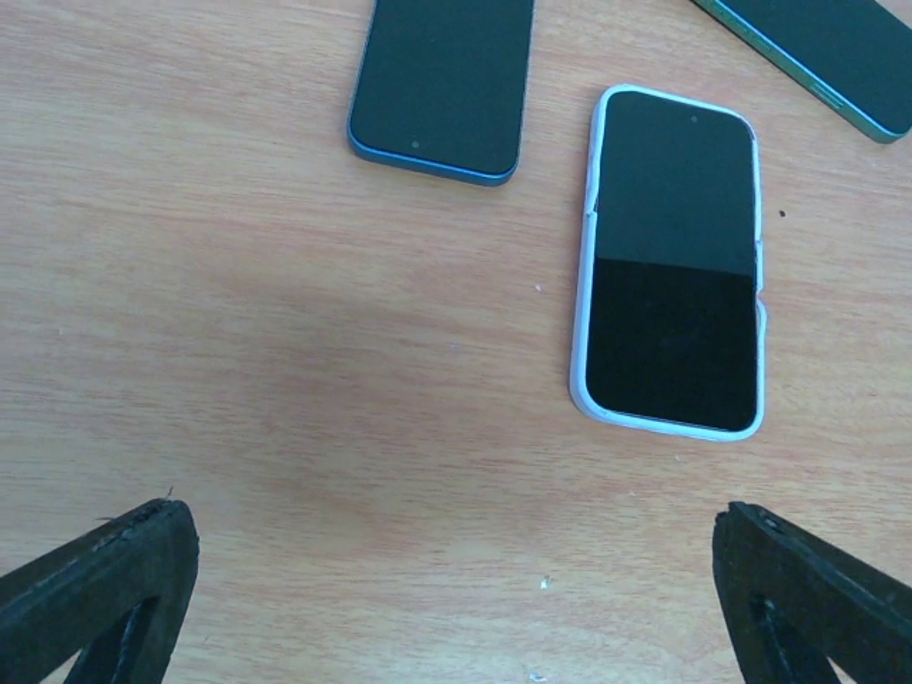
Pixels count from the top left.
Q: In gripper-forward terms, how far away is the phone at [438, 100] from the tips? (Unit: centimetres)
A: Roughly 18cm.
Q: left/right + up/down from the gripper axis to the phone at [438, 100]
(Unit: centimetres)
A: 1cm left, 6cm up.
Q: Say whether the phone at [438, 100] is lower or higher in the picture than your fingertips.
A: Higher.
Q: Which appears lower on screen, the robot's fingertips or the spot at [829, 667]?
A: The spot at [829, 667].
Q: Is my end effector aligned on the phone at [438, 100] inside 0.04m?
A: no
